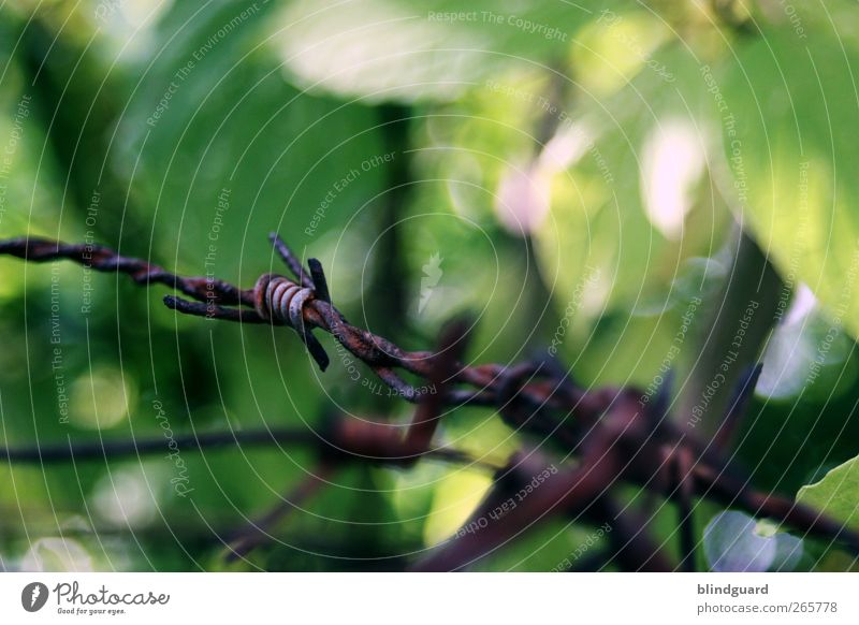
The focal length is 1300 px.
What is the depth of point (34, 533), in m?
0.308
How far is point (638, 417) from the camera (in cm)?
31.4
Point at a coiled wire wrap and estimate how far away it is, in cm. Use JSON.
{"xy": [288, 309], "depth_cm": 26.8}
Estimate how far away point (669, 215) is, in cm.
30.5
